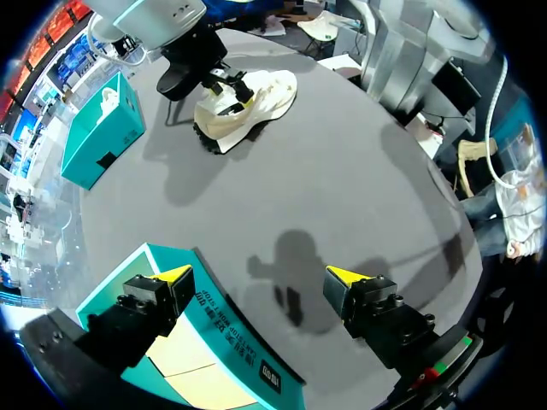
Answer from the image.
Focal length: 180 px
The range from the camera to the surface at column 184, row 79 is 182 mm.
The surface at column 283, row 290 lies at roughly 291 mm from the camera.
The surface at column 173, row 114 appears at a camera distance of 433 mm.
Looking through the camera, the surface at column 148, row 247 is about 185 mm away.
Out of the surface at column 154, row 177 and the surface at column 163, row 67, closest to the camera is the surface at column 154, row 177.
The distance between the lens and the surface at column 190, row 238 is 328 mm.
